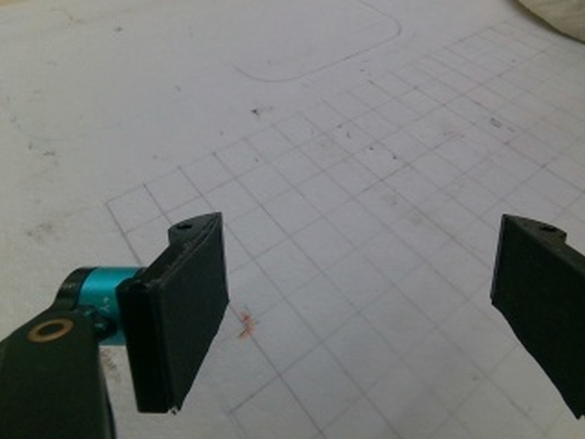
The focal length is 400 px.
the surface at (439, 52) or the surface at (468, 291) nearer camera:
the surface at (468, 291)
the surface at (403, 377) or the surface at (543, 355) nearer camera:
the surface at (543, 355)
the surface at (527, 79) or the surface at (159, 288) nearer camera:
the surface at (159, 288)
viewer distance to the surface at (415, 366):
143 mm
